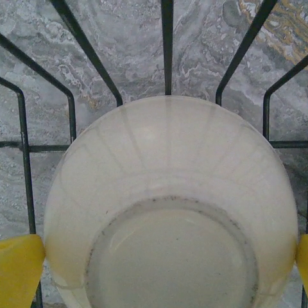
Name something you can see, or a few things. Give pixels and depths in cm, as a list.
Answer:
- cream bowl [169, 192]: 7.2 cm

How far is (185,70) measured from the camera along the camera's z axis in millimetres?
148

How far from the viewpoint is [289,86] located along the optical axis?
5.76 inches

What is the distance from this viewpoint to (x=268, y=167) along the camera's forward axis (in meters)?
0.08

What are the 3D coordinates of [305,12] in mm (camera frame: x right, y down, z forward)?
(88, -82, 140)

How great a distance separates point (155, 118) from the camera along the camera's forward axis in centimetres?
8.4

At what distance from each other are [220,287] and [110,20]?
0.14 m

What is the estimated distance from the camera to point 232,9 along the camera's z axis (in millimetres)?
142

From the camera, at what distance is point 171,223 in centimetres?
7.2

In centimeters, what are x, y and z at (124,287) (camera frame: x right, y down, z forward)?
(-0.9, 4.1, 7.6)

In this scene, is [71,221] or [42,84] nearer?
[71,221]

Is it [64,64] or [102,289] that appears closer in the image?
[102,289]

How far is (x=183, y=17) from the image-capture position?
144 mm

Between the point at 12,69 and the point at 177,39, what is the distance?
10.1cm

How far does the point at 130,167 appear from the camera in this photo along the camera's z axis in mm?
77

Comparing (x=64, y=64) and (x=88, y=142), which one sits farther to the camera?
(x=64, y=64)

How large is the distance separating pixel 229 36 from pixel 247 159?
9.7 cm
